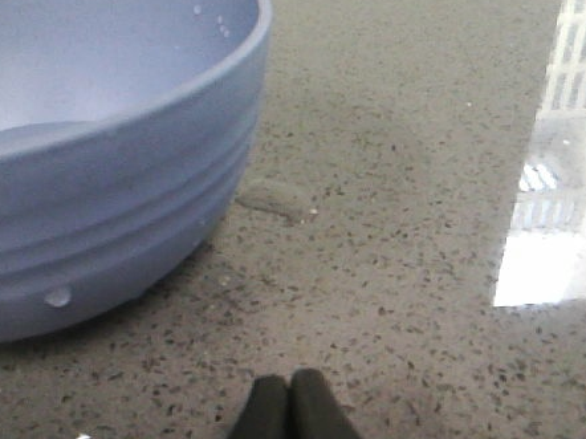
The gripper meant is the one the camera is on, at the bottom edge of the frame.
the light blue ribbed bowl at (36, 141) offset from the jaw tips along pointing direction (mm):
15
gripper line-up move for the light blue ribbed bowl at (36, 141) (mm; positive means right and down):
(-45, -48)
